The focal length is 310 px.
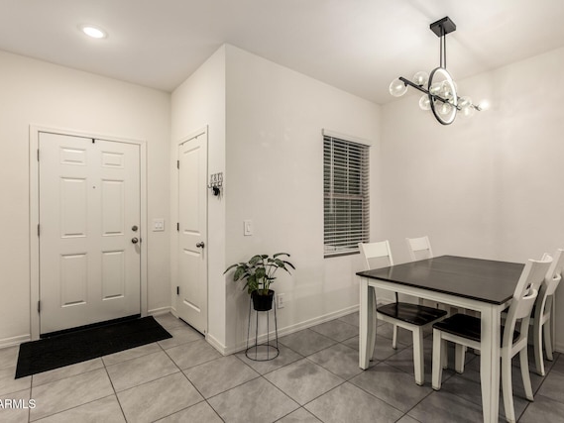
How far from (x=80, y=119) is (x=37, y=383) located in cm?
245

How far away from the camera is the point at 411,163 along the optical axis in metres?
3.92

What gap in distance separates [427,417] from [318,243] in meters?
1.89

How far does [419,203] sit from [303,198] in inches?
61.8

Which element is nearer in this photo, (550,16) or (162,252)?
(550,16)

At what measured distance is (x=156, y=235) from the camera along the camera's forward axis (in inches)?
146

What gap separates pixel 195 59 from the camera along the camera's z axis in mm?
3033

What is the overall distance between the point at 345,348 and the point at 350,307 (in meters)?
1.02

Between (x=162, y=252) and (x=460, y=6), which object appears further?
(x=162, y=252)

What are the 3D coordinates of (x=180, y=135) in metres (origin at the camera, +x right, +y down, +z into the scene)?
(-1.17, -0.88, 3.57)

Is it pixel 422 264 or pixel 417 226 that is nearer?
pixel 422 264

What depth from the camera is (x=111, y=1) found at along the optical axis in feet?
7.17

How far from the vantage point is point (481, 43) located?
2722 millimetres

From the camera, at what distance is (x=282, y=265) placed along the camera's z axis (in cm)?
275

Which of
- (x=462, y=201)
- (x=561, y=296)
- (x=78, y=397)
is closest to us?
(x=78, y=397)

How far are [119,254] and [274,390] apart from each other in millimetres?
2337

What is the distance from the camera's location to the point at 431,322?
2.25m

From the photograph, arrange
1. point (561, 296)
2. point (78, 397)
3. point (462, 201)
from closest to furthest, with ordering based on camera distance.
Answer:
point (78, 397)
point (561, 296)
point (462, 201)

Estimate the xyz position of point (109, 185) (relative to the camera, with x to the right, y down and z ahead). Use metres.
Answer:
(-1.90, -0.28, 3.39)

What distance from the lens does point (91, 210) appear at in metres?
3.29

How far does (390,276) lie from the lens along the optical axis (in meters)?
2.25

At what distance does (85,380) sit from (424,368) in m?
2.58

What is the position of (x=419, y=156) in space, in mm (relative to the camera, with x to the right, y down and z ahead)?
(1717, -690, 3837)
